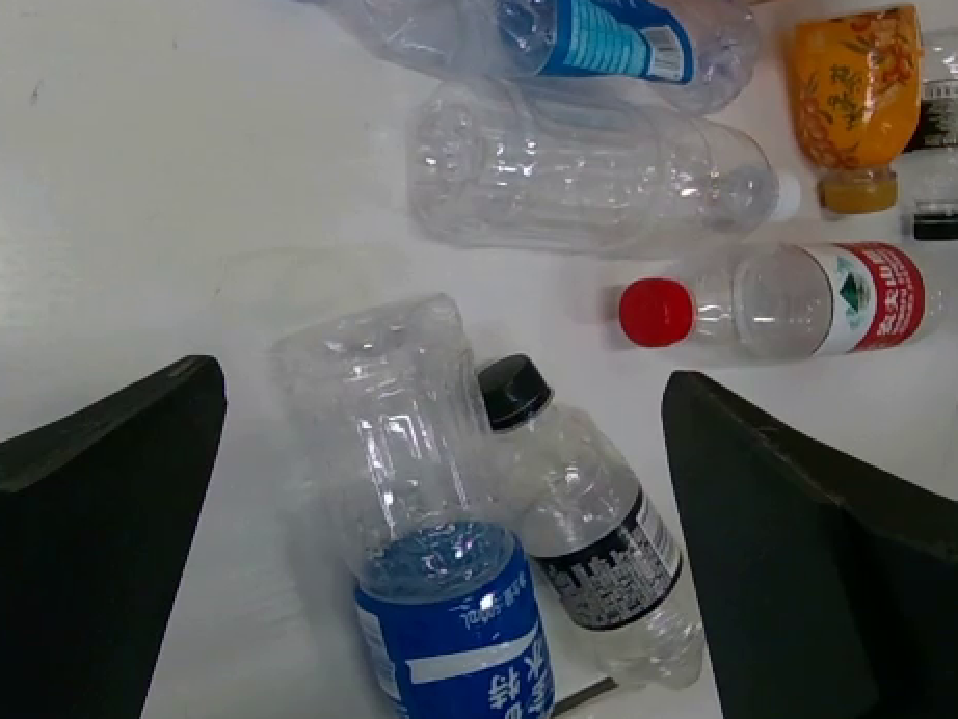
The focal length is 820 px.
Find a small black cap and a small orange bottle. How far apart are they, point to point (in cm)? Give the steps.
Small black cap: at (516, 393), depth ≈ 31.7 cm
Small orange bottle: at (853, 63), depth ≈ 45.0 cm
Difference in the image plane ≈ 25.6 cm
Depth difference = 45.0 − 31.7 = 13.3 cm
Straight-line distance = √(difference in the image plane² + depth difference²) = √(25.6² + 13.3²) = 28.8 cm
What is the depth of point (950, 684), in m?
0.061
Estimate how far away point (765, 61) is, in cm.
48.3
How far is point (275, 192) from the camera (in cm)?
30.6
